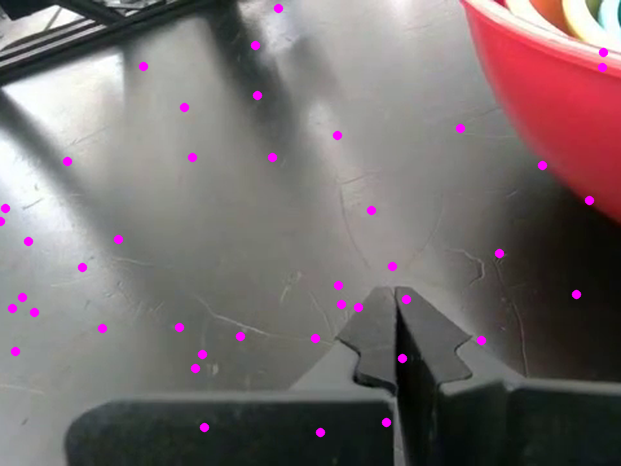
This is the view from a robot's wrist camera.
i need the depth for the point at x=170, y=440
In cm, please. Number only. 3.6
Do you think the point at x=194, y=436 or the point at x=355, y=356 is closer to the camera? point at x=194, y=436
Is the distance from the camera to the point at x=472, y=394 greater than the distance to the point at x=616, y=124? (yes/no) No.
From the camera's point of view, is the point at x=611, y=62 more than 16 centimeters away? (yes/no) No.
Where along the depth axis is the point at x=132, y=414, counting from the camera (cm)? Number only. 3.6
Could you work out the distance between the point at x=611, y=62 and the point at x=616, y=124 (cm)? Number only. 1.5
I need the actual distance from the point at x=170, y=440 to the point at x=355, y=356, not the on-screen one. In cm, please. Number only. 3.7
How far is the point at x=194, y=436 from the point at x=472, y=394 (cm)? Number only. 3.6
